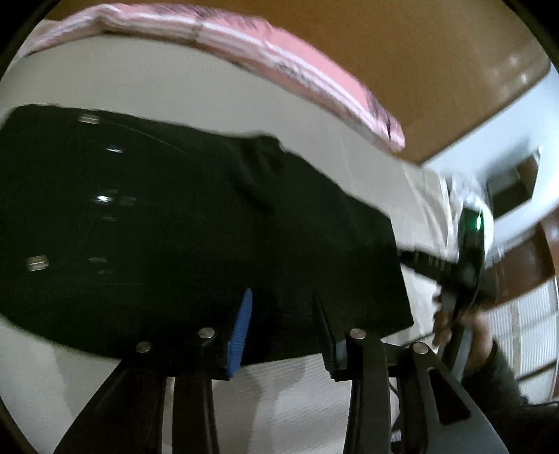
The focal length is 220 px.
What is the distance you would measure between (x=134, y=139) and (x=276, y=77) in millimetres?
371

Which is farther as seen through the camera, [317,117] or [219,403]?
[317,117]

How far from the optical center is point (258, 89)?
0.330m

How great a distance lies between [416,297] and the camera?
0.395 m

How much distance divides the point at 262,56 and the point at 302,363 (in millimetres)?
504

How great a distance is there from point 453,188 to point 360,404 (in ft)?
4.430

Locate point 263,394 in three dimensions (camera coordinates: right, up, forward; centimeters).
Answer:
(-1.5, -13.2, 14.7)

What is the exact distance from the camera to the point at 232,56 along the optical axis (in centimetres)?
31.5

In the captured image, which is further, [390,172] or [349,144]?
[390,172]

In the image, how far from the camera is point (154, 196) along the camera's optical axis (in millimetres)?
128

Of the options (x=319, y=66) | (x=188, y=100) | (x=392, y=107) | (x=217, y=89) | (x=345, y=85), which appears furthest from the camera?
(x=392, y=107)

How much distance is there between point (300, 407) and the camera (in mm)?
158

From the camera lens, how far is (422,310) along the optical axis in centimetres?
39.5

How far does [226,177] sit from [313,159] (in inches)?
7.69

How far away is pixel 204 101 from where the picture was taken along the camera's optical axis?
0.237 metres

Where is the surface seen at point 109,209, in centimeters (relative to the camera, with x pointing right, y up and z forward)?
(-10.8, 1.7, 10.5)

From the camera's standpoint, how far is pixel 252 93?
1.023ft
